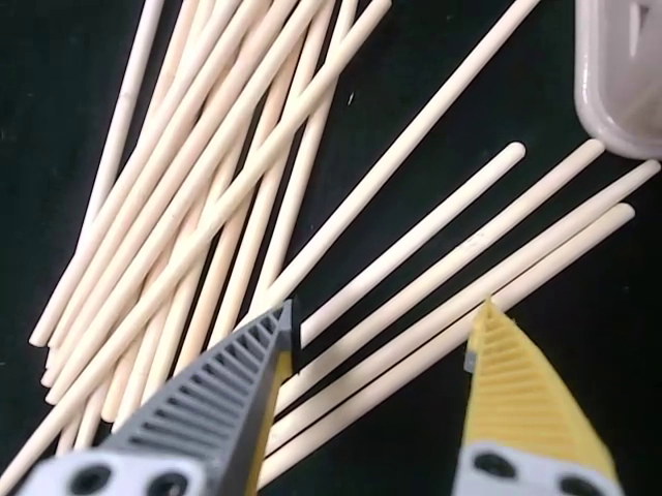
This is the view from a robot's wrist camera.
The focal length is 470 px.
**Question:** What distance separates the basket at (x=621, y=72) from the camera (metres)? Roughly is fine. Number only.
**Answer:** 0.13

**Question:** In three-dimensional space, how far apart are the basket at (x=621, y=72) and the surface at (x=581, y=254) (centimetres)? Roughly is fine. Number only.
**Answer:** 5

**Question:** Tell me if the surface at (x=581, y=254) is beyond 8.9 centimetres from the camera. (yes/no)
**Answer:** yes

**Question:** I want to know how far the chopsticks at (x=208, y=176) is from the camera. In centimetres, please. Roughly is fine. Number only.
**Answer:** 15

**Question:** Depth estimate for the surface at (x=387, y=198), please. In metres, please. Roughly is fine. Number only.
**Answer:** 0.15

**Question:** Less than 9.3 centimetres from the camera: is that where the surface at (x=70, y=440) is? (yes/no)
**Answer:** no

